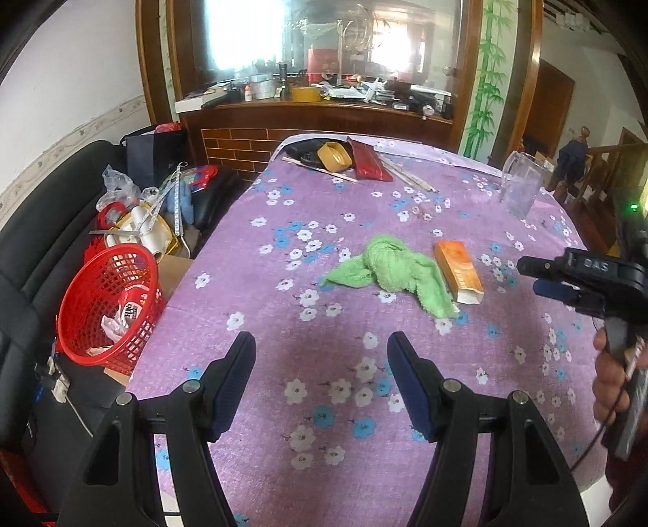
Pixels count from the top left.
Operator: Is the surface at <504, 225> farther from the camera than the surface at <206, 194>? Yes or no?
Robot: no
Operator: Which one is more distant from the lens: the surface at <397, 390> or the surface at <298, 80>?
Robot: the surface at <298, 80>
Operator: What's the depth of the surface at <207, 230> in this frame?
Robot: 91.6 cm
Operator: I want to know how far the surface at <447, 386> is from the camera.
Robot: 7.2 cm
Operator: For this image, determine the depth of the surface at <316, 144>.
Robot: 54.5 cm
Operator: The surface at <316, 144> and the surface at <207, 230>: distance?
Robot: 59.9 cm
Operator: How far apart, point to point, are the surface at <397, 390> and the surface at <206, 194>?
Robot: 97.5 cm
